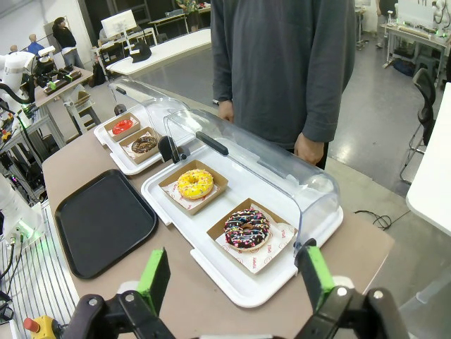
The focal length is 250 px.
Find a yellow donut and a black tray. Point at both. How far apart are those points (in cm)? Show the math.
Yellow donut: at (194, 183), depth ~ 64.0 cm
Black tray: at (103, 220), depth ~ 63.5 cm
Offset across the image ~ 27.6 cm
Depth offset = 64.0 - 63.5 = 0.5 cm
Total distance = sqrt(offset across the image**2 + depth offset**2) = sqrt(27.6**2 + 0.5**2) = 27.6 cm
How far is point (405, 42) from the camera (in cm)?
308.4
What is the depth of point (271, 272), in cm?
45.6
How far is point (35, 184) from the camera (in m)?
2.041
